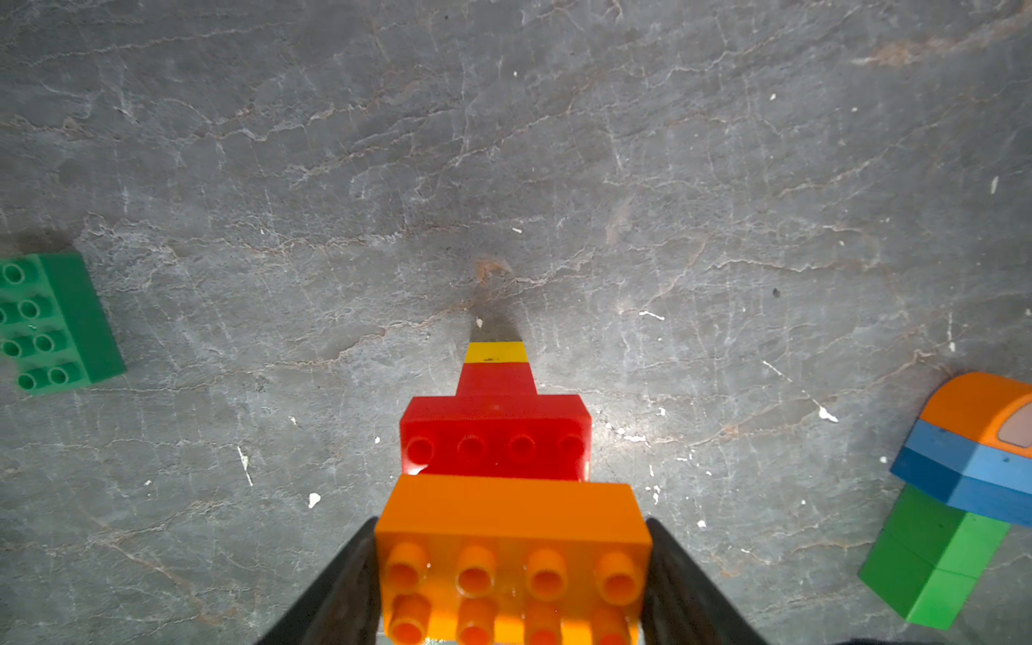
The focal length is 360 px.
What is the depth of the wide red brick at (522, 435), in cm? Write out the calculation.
Actual size ≈ 6.3 cm
Edges: (400, 430), (590, 438)
Size in pixels = √((590 − 400)² + (438 − 430)²) = 190 px
Distance = focal length × actual size / size in pixels = 360 × 6.3 / 190 = 11.9 cm
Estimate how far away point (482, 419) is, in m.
0.120
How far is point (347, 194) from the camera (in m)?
0.189
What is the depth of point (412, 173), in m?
0.189
